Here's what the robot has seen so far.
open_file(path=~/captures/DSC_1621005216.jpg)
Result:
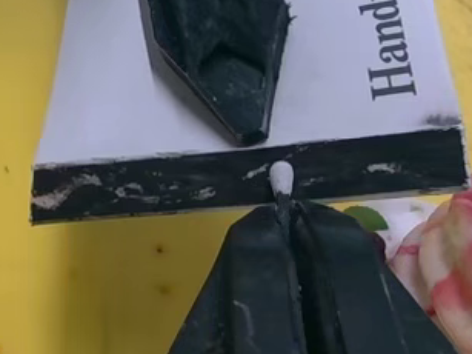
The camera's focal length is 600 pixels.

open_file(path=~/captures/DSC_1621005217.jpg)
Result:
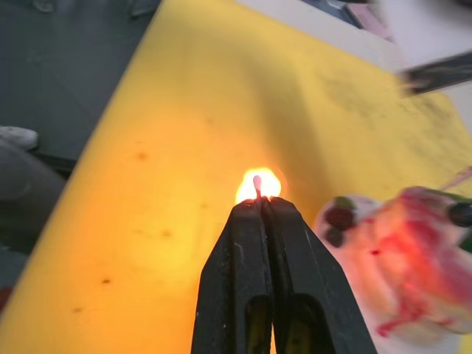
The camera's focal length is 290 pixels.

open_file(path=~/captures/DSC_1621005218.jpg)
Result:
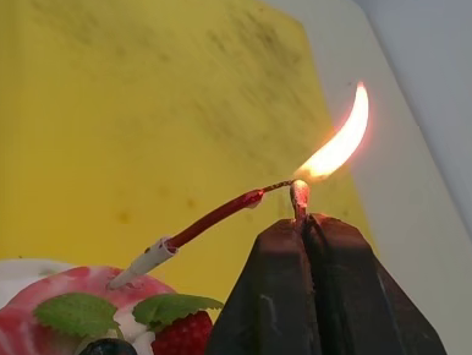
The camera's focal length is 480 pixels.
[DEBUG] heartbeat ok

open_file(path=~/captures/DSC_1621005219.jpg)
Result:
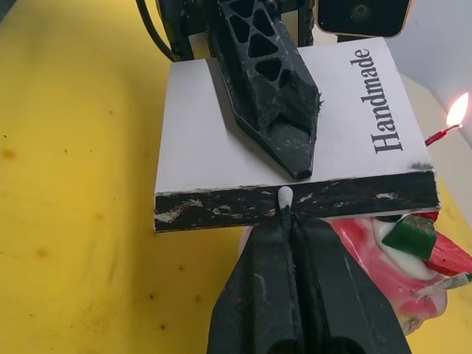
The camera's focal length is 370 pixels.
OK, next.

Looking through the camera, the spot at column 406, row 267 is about 163 mm away.
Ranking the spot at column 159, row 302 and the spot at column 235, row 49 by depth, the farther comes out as the spot at column 159, row 302.
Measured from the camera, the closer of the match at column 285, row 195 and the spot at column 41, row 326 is the match at column 285, row 195.
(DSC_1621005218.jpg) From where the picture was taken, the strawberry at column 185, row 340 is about 123 mm away.
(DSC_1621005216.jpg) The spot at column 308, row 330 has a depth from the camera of 71 mm.
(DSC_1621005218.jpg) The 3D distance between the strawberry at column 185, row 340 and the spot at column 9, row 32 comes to 200 mm.
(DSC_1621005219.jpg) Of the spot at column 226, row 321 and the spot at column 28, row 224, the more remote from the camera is the spot at column 28, row 224.
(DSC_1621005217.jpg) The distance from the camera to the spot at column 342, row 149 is 298 mm.
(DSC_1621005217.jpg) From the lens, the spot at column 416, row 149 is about 368 mm away.
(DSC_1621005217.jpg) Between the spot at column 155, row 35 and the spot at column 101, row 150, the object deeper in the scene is the spot at column 155, row 35.
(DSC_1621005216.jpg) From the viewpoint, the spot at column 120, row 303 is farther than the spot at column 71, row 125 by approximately 62 mm.
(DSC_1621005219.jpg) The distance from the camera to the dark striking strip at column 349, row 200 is 104 mm.
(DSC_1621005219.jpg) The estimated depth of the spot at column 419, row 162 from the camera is 104 mm.
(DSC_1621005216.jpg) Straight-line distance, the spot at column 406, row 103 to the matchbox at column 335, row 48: 19 mm.
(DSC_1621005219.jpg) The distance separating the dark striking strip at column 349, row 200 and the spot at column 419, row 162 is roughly 24 mm.
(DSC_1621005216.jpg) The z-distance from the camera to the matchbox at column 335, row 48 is 119 mm.
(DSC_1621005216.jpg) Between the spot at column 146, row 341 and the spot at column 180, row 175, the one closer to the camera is the spot at column 180, row 175.
